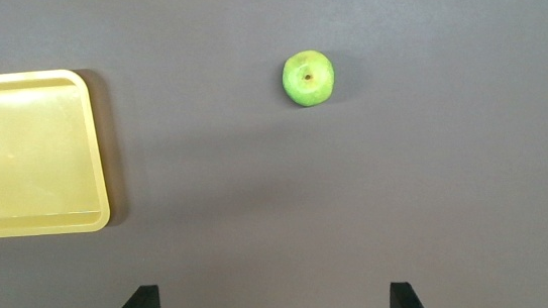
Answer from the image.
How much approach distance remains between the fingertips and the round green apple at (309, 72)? That'd be 39.3 cm.
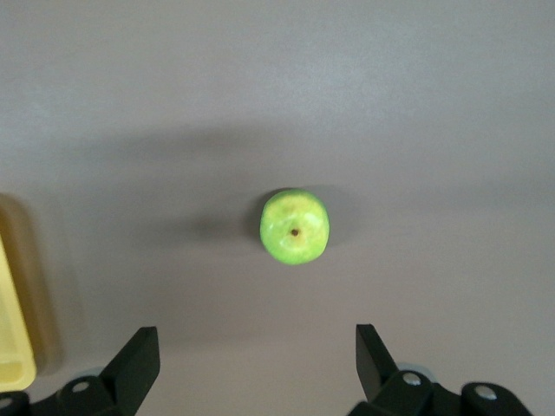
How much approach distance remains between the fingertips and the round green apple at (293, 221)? That'd be 18.2 cm.
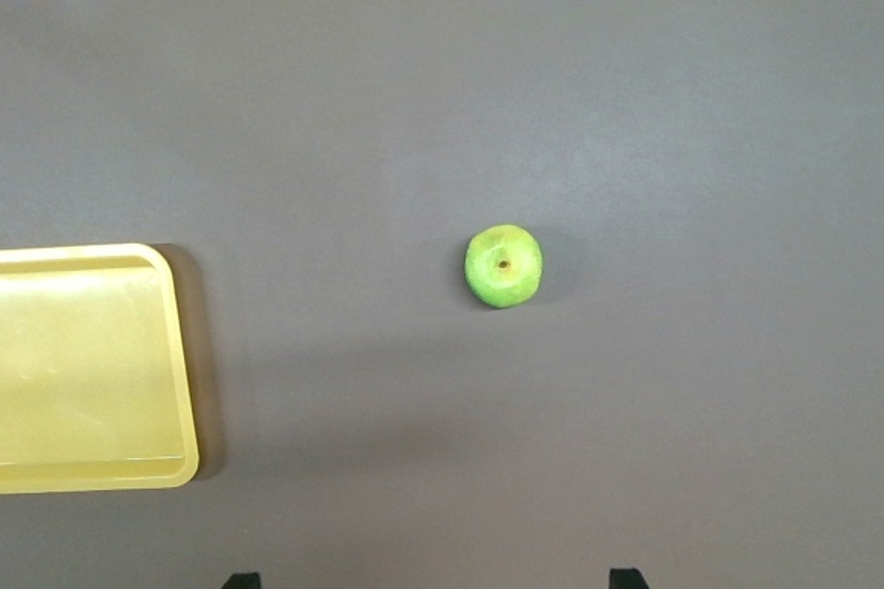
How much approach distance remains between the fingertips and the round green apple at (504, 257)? That'd be 39.8 cm.
